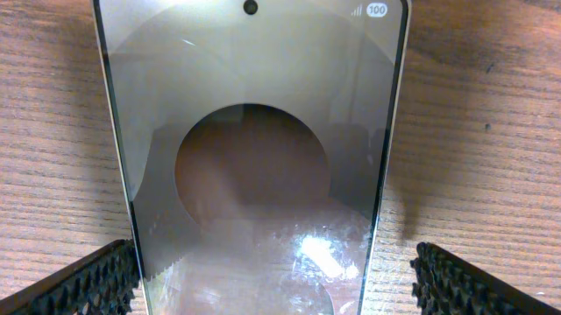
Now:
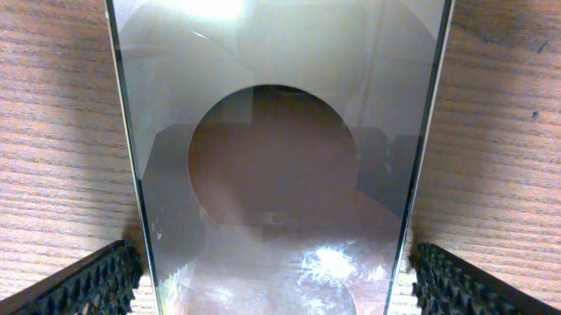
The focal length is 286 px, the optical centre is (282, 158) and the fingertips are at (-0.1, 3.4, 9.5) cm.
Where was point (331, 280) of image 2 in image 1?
[309, 279]
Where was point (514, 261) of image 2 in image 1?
[477, 258]
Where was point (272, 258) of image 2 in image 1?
[254, 260]
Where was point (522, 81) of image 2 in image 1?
[475, 98]
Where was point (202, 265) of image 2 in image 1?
[188, 268]
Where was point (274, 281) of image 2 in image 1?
[257, 281]
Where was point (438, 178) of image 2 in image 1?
[405, 184]
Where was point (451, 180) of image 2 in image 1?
[417, 186]
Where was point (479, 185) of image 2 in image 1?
[442, 190]
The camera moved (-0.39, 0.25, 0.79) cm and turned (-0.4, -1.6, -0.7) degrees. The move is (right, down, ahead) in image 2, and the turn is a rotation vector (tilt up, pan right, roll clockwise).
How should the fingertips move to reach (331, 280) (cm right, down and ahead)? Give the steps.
Same point in image 1: (309, 279)
Lens distortion: small
With the camera's turn undone = (309, 279) rotated by (0.4, 1.6, 0.7) degrees = (316, 277)
Disparity in x = 316 - 331 = -15 px
Pixels from centre = 316 - 282 = 34 px
Depth = (focal length * move right - pixels from centre * move ahead) / disparity = (286 * (-0.39) - 34 * 0.79) / (-15) = (-111.54 - 26.86) / (-15) = -138.4 / (-15) = 9.2 cm
Right of the camera = (x - centre x) * depth / focal length = (331 - 282) * 9.2 / 286 = 1.6 cm
Down from the camera = (y - centre y) * depth / focal length = (280 - 158) * 9.2 / 286 = 3.9 cm
Offset = (right, down, depth) - fingertips = (1.6, 3.9, 9.2) - (-0.1, 3.4, 9.5) = (1.7, 0.5, -0.3) cm
Between the fingers? yes
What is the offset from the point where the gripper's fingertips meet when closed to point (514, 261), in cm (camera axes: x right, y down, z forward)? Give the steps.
Same point in image 1: (477, 258)
Lens distortion: small
With the camera's turn undone = (477, 258) rotated by (0.4, 1.6, 0.7) degrees = (487, 260)
Disparity in x = 487 - 514 = -27 px
Pixels from centre = 487 - 282 = 205 px
Depth = (focal length * move right - pixels from centre * move ahead) / disparity = (286 * (-0.39) - 205 * 0.79) / (-27) = (-111.54 - 161.95) / (-27) = -273.49 / (-27) = 10.1 cm
Right of the camera = (x - centre x) * depth / focal length = (514 - 282) * 10.1 / 286 = 8.2 cm
Down from the camera = (y - centre y) * depth / focal length = (261 - 158) * 10.1 / 286 = 3.6 cm
Offset = (right, down, depth) - fingertips = (8.2, 3.6, 10.1) - (-0.1, 3.4, 9.5) = (8.3, 0.2, 0.6) cm
Between the fingers? no
